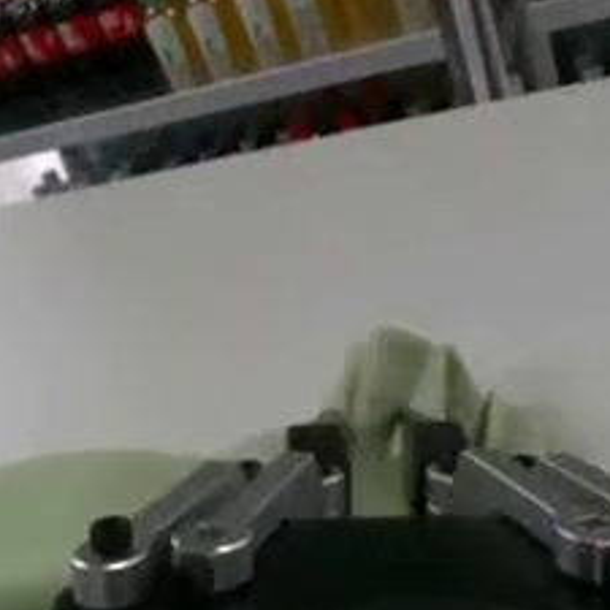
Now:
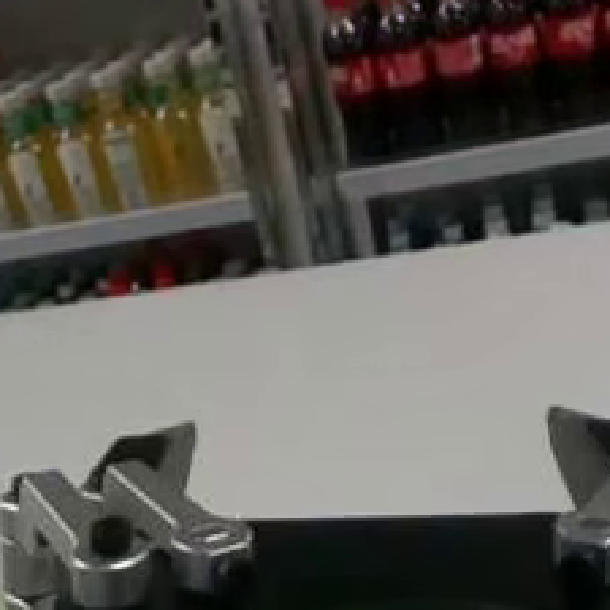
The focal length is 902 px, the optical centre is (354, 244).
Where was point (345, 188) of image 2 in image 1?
[534, 20]
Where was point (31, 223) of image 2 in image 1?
[212, 78]
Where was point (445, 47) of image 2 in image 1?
out of view
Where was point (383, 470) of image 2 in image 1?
out of view
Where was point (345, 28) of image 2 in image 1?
out of view
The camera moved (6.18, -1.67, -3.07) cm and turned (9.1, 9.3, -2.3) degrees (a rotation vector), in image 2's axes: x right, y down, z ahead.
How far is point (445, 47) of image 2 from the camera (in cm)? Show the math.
Same point in image 1: out of view, so can't triangulate
Depth ~ 113.2 cm
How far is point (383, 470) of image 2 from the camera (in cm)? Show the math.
Same point in image 1: out of view, so can't triangulate
Depth ~ 41.1 cm
